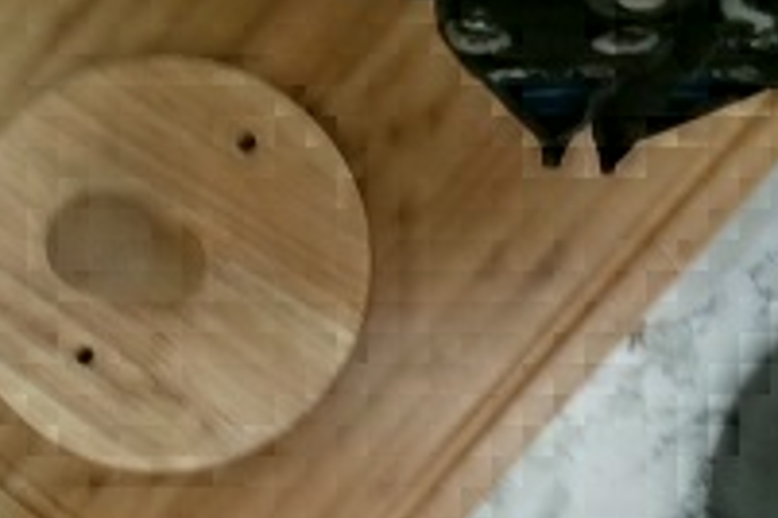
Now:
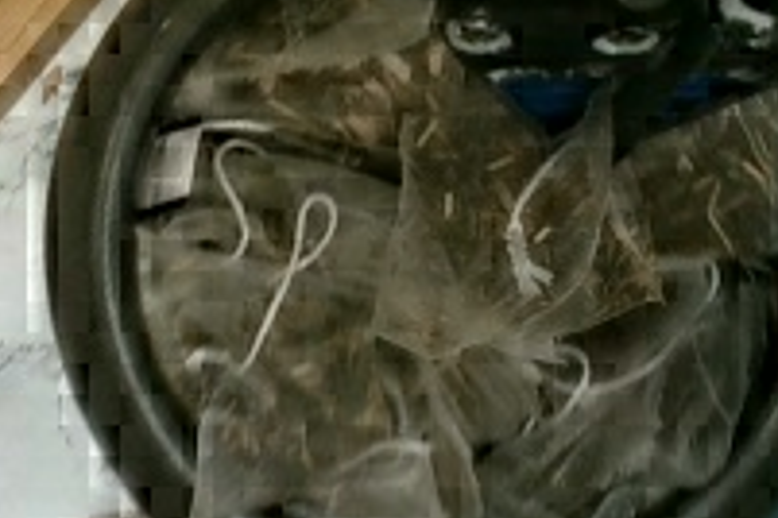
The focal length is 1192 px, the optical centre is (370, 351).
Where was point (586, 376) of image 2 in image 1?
out of view
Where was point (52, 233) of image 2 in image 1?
out of view
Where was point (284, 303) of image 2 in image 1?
out of view
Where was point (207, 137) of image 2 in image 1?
out of view
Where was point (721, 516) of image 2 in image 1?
out of view
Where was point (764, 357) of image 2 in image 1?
out of view
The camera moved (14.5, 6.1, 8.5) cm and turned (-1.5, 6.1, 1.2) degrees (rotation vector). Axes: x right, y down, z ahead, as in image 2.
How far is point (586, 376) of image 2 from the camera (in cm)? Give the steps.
In image 1: out of view, so can't triangulate
Depth by eye: about 21.9 cm
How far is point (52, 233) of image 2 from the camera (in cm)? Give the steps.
In image 1: out of view, so can't triangulate
Depth by eye: about 22.9 cm
